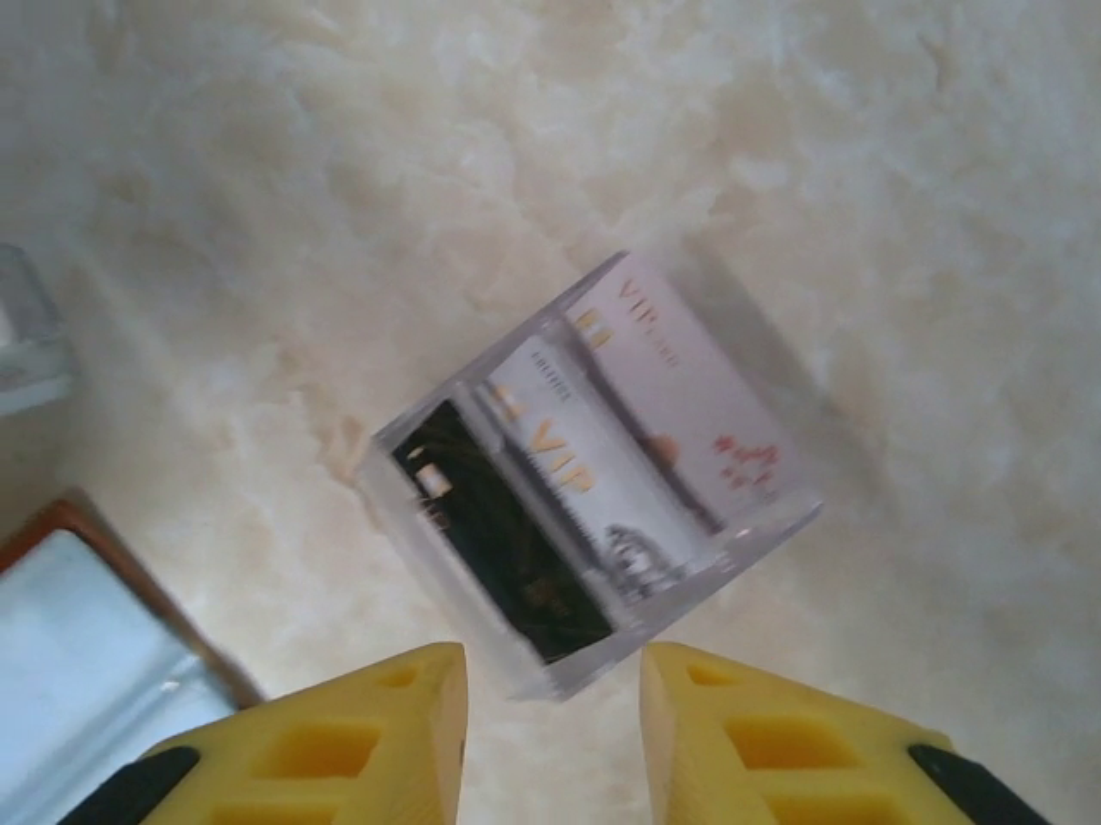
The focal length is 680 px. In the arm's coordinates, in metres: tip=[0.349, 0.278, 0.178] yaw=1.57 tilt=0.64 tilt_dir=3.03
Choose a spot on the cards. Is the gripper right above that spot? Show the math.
Cards: at (594, 463)
Spot straight below the gripper: (519, 600)
Offset right in the picture ~ 0.023 m
Offset up in the picture ~ 0.044 m
Picture right, in the arm's axes = (cos(yaw), sin(yaw)) = (cos(1.57), sin(1.57)) = (0.001, 1.000)
Picture up, in the arm's axes = (-sin(yaw), cos(yaw)) = (-1.000, 0.001)
Move = offset right * picture right + offset up * picture up = 0.023 * (0.001, 1.000) + 0.044 * (-1.000, 0.001) = (-0.044, 0.023) m
Goal = tip + move = (0.349, 0.278) + (-0.044, 0.023) = (0.305, 0.301) m
Distance to move = sqrt((-0.044)**2 + 0.023**2) = 0.050 m
Lined up (within 0.02 m)? 0.050 >= 0.02, so no
